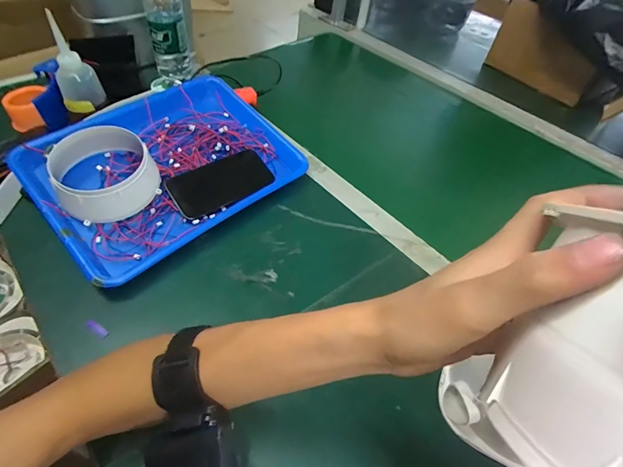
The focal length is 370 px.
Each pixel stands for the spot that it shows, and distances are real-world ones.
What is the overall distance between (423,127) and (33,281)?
925mm

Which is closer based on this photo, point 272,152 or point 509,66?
point 272,152

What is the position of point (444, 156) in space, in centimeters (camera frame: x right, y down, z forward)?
(35.2, -20.7, 102.0)

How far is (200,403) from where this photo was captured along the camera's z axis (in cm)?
24.3

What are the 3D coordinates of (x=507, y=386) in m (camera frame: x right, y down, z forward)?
(0.084, 0.066, 0.166)

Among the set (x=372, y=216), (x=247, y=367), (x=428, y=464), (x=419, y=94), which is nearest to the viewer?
(x=247, y=367)

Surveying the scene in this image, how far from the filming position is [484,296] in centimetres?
15.9

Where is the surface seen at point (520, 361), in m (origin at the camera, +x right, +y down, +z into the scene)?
(0.088, 0.054, 0.164)

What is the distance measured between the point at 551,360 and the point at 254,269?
1.111 feet

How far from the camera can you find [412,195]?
1.074 metres

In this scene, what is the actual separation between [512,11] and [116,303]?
89.0 centimetres

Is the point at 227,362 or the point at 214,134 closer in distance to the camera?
the point at 227,362

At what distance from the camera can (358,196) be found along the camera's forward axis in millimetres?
552

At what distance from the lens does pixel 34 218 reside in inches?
17.69

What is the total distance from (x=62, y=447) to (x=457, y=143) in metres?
1.013

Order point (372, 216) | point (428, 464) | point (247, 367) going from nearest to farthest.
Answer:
point (247, 367) < point (428, 464) < point (372, 216)

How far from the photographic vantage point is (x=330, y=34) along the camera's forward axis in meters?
0.954

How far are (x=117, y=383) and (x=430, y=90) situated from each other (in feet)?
3.122

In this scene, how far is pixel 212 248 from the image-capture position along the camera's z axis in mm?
443

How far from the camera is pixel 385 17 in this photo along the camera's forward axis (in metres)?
1.147

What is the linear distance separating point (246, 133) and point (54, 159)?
0.266 metres

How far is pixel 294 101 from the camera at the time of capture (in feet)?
2.903

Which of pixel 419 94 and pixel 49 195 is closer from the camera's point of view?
pixel 49 195
